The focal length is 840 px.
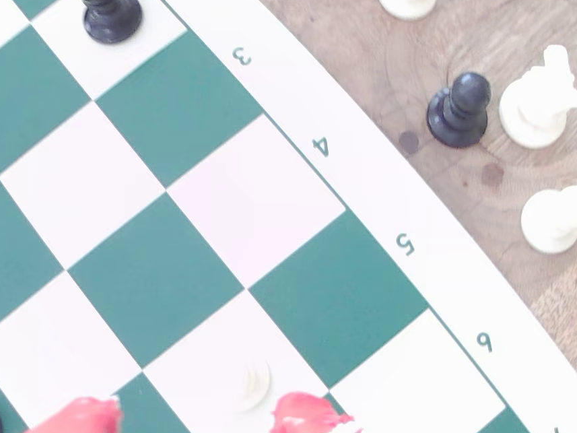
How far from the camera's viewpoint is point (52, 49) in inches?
9.90

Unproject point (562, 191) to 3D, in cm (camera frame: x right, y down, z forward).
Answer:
(7.7, -0.8, 22.0)

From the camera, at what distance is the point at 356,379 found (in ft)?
0.749

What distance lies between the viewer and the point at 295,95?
246 millimetres

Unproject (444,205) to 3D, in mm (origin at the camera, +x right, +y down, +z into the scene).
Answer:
(46, -3, 240)

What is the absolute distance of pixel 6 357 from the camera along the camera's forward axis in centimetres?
23.1

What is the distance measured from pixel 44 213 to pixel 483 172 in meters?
0.131

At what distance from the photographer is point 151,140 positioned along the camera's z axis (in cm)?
24.4

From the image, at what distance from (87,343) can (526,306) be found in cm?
12.8

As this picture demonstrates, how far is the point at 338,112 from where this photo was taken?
0.245m

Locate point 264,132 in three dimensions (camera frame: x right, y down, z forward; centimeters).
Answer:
(-0.7, -2.5, 24.4)

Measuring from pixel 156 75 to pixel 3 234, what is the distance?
0.067 meters

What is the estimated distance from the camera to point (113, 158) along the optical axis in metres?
0.243

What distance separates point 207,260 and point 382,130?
0.211 feet

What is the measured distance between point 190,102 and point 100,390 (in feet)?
0.292

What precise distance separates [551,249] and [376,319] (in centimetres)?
5.7

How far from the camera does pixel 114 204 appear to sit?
24.0cm

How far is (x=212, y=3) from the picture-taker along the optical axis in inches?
9.98
